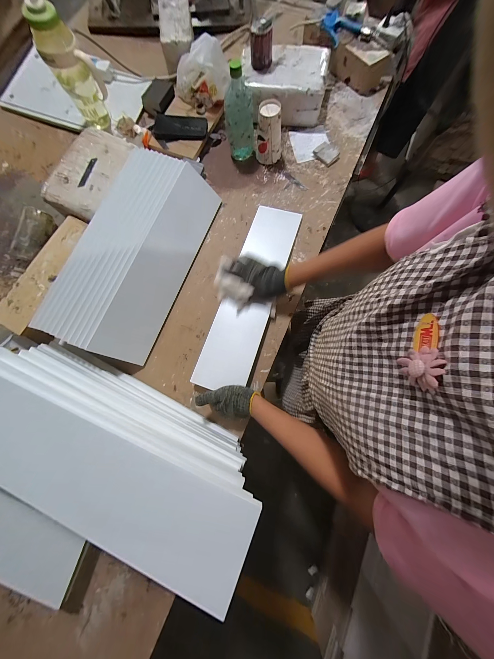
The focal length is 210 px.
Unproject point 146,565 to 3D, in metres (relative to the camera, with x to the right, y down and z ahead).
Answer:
(-0.134, 0.315, 0.279)

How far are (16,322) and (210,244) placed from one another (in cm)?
54.3

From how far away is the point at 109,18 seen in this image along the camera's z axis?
0.808 meters

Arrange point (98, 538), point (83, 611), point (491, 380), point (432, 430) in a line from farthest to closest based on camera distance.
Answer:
point (83, 611) > point (98, 538) > point (432, 430) > point (491, 380)

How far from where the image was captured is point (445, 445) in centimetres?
15.9

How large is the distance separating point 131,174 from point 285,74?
55.5cm

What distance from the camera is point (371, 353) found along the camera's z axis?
0.743ft

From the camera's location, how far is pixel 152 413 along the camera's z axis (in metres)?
0.445

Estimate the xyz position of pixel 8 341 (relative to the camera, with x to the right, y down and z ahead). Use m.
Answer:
(-0.658, 0.034, 0.577)

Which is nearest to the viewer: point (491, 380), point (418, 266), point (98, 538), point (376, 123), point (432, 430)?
point (491, 380)

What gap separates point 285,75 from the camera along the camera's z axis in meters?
0.627

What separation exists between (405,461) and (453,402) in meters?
0.066

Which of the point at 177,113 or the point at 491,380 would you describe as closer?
the point at 491,380

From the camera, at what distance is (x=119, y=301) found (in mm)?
515

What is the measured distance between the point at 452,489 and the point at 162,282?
0.615 meters

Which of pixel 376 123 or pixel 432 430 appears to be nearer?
pixel 432 430

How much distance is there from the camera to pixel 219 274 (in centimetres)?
56.0

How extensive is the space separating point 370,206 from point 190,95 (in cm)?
114.8

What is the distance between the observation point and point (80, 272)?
543 mm

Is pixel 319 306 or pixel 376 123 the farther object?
pixel 376 123

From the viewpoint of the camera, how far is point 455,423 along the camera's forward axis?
0.517 ft

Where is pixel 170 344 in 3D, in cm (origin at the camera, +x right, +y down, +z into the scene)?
(-21.0, 4.1, 57.3)

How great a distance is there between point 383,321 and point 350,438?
0.131 meters
